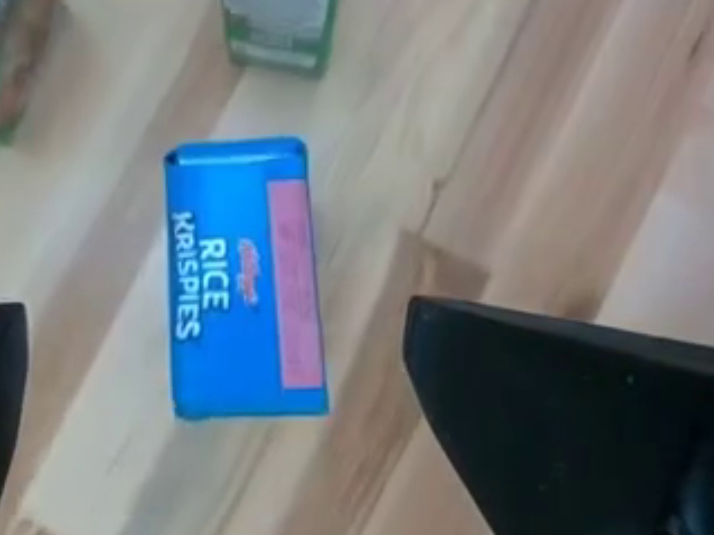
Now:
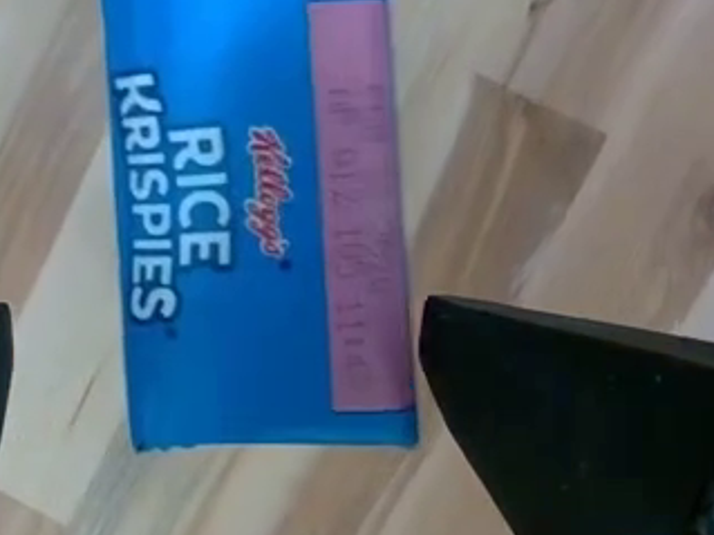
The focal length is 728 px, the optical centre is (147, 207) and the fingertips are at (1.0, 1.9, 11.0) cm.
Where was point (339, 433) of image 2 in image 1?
[287, 404]
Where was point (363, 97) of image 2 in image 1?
[295, 226]
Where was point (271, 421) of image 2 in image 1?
[250, 395]
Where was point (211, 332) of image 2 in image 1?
[218, 345]
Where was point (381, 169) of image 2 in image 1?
[305, 262]
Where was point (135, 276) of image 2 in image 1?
[178, 315]
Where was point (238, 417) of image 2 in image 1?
[232, 392]
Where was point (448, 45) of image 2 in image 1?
[380, 206]
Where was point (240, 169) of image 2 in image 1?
[234, 259]
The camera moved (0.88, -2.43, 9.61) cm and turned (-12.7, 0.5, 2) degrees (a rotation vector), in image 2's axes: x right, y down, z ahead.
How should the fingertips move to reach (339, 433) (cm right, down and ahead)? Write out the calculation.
Same point in image 1: (287, 404)
Lens distortion: small
Without the rotation = (287, 404) rotated by (12.7, -0.5, -2) degrees = (280, 233)
Disparity in y = 233 - 433 = -200 px
Pixels from centre = 233 - 207 = 26 px
Depth = (focal length * move down - pixels from centre * move ahead) / disparity = (728 * (-2.43) - 26 * 9.61) / (-200) = (-1769.04 - 249.86) / (-200) = -2018.9 / (-200) = 10.1 cm
Right of the camera = (x - centre x) * depth / focal length = (339 - 147) * 10.1 / 728 = 2.7 cm
Down from the camera = (y - centre y) * depth / focal length = (433 - 207) * 10.1 / 728 = 3.1 cm
From the fingertips = (right, down, depth) - fingertips = (2.7, 3.1, 10.1) - (1.0, 1.9, 11.0) = (1.7, 1.2, -0.9) cm
Between the fingers? yes
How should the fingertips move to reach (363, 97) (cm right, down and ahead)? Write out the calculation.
Same point in image 1: (295, 226)
Lens distortion: small
Without the rotation = (295, 226) rotated by (12.7, -0.5, -2) degrees = (289, 58)
Disparity in x = 289 - 363 = -74 px
Pixels from centre = 289 - 147 = 142 px
Depth = (focal length * move right - pixels from centre * move ahead) / disparity = (728 * 0.88 - 142 * 9.61) / (-74) = (640.64 - 1364.62) / (-74) = -723.98 / (-74) = 9.8 cm
Right of the camera = (x - centre x) * depth / focal length = (363 - 147) * 9.8 / 728 = 2.9 cm
Down from the camera = (y - centre y) * depth / focal length = (97 - 207) * 9.8 / 728 = -1.5 cm
From the fingertips = (right, down, depth) - fingertips = (2.9, -1.5, 9.8) - (1.0, 1.9, 11.0) = (1.9, -3.4, -1.2) cm
Between the fingers? no
